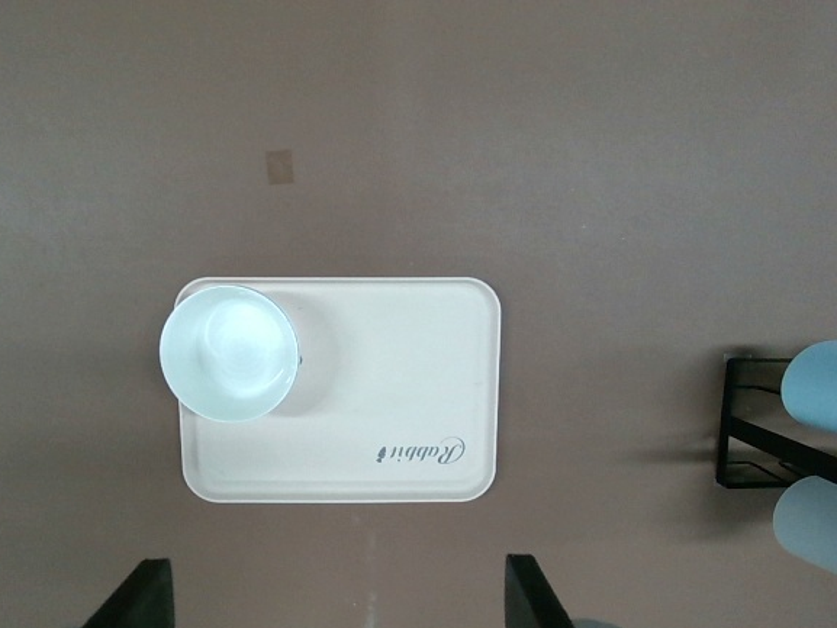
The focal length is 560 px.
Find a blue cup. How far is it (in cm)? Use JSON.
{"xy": [815, 385], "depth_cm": 45.3}
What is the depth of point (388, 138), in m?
0.52
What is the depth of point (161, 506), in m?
0.57
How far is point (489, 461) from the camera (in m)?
0.56
